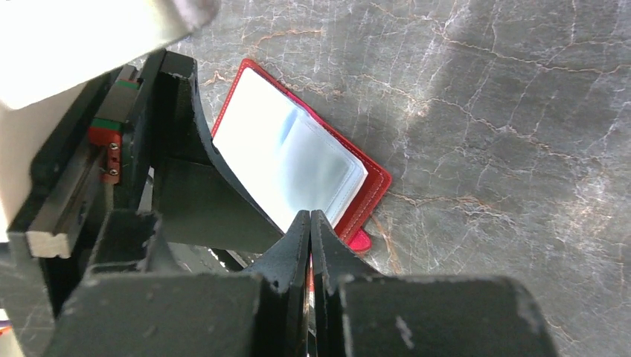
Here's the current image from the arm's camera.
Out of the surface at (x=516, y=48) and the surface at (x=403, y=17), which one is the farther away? the surface at (x=403, y=17)
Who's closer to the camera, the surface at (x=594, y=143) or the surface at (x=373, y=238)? the surface at (x=594, y=143)
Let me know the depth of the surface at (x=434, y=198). 6.9 inches
